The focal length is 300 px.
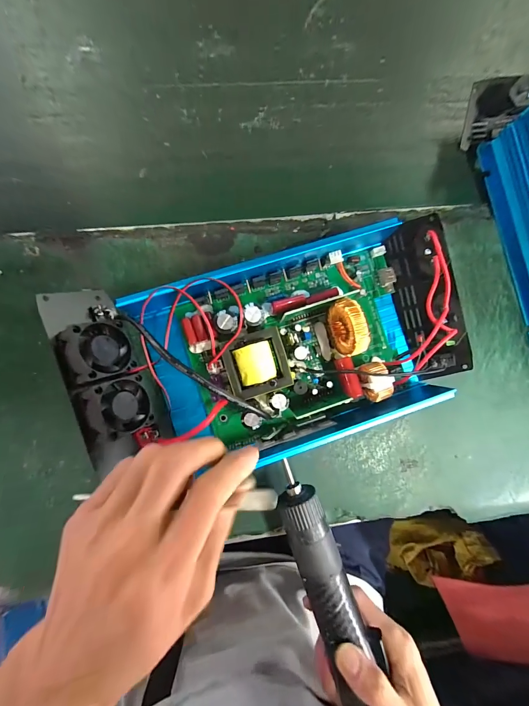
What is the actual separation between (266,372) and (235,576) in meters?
0.297

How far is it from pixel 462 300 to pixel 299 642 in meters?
0.361

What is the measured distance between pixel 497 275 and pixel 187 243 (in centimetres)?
29.4

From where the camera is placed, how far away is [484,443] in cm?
28.6

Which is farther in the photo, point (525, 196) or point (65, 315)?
point (525, 196)

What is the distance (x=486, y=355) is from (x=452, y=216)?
137 millimetres

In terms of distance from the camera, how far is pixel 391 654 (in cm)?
23.1

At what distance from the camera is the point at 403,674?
0.221 meters

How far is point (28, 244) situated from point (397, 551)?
1.098 metres

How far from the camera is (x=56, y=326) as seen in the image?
0.686 feet

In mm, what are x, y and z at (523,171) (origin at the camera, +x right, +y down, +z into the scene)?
(230, -161, 266)

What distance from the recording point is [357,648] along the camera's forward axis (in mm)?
214

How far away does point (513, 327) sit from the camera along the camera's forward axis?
0.291m

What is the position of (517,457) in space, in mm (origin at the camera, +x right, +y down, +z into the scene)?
(243, 100, 287)

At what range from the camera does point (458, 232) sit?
28.1cm

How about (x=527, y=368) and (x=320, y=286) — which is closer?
(x=320, y=286)

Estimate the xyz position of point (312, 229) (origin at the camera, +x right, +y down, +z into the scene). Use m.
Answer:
(0.044, -0.113, 0.275)

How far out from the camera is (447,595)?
2.711 feet

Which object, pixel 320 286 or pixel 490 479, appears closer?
pixel 320 286

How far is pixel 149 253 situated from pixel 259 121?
16.6 centimetres

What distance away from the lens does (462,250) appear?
0.929ft

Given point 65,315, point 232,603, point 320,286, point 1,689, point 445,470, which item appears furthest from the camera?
point 232,603

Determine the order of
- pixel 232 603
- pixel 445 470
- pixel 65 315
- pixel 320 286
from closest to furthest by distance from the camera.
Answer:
pixel 65 315, pixel 320 286, pixel 445 470, pixel 232 603
